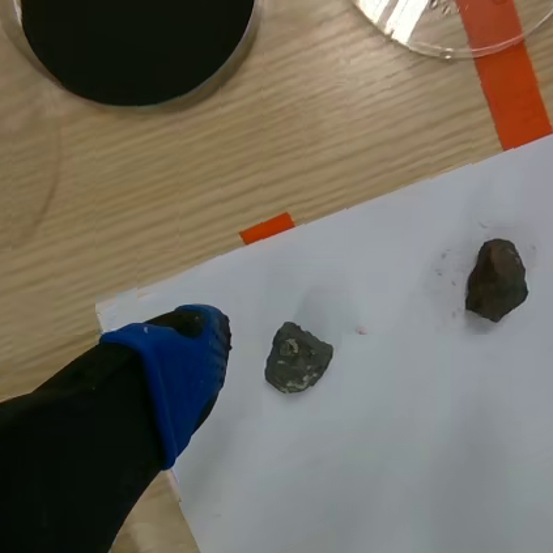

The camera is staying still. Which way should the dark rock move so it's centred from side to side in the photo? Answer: left
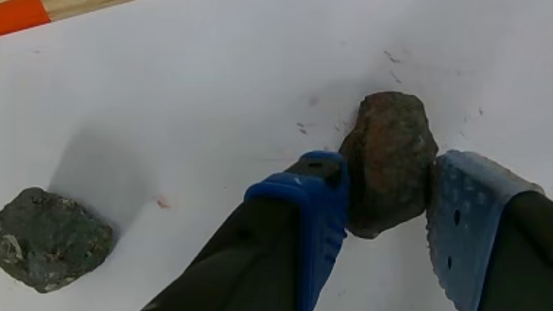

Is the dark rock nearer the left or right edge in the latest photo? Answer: left
